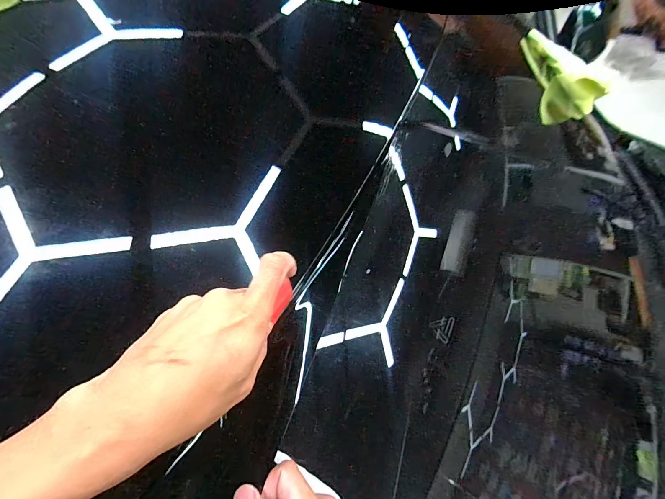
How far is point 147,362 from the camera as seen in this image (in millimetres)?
174

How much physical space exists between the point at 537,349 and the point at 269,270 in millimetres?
1404

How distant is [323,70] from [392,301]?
2.107 feet

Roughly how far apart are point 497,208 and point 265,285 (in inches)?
54.12

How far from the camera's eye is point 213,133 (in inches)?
33.67

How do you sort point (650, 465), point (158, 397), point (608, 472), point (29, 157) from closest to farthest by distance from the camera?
1. point (158, 397)
2. point (29, 157)
3. point (650, 465)
4. point (608, 472)

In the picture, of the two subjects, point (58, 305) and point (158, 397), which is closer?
point (158, 397)

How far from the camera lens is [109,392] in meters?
0.165

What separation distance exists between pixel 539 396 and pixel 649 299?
519 millimetres

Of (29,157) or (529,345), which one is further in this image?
(529,345)

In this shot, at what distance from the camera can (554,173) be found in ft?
3.649

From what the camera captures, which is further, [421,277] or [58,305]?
[421,277]

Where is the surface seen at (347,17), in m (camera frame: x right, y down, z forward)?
(0.038, -0.572, 0.812)

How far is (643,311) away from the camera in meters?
1.060

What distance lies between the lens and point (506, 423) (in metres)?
1.343

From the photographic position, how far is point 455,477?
149.4 cm

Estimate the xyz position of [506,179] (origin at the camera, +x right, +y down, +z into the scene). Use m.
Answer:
(0.696, -0.278, 1.316)

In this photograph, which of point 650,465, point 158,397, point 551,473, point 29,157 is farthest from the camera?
point 551,473

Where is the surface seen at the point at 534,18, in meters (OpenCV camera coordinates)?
(0.721, -0.825, 1.178)

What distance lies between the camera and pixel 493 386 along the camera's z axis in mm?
1414

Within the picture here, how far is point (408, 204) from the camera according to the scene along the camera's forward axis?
989 mm

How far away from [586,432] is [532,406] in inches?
7.13

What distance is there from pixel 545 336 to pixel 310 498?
4.379 feet
